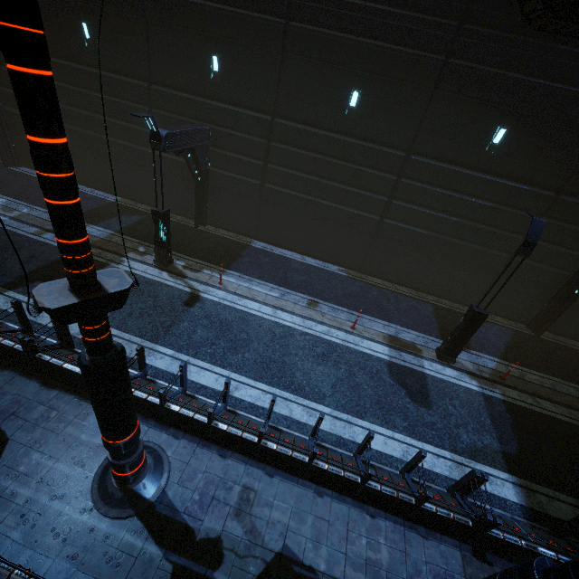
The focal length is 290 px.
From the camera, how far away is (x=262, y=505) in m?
6.21

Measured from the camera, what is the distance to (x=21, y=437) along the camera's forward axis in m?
6.30

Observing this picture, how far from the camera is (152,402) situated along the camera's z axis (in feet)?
22.2

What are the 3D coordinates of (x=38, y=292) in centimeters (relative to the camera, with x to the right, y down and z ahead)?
(-265, 3, 305)

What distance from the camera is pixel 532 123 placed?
10.6 metres

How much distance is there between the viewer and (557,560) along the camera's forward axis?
19.2ft

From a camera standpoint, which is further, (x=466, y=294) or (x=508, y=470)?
(x=466, y=294)

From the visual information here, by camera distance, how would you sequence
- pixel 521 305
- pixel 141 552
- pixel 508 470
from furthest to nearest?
pixel 521 305 → pixel 508 470 → pixel 141 552

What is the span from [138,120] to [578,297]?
70.8 ft

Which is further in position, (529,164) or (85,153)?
(85,153)

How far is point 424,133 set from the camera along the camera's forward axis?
11594 mm

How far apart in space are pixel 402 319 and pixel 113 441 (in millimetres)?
11243

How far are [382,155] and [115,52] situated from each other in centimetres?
1275

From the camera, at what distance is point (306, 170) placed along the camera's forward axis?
1330cm

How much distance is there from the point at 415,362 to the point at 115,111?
17.8 metres

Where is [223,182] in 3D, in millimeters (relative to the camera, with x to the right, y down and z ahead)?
(-3361, -5419, 14633)

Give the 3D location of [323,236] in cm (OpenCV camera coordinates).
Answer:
(176, -274, 1499)

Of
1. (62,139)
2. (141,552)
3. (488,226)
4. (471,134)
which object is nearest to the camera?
(62,139)

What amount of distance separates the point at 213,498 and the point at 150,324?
5637 mm

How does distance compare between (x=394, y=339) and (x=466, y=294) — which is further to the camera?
(x=466, y=294)

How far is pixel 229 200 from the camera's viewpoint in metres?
15.3

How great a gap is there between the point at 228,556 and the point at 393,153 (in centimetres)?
1372

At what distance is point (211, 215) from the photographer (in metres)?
16.0
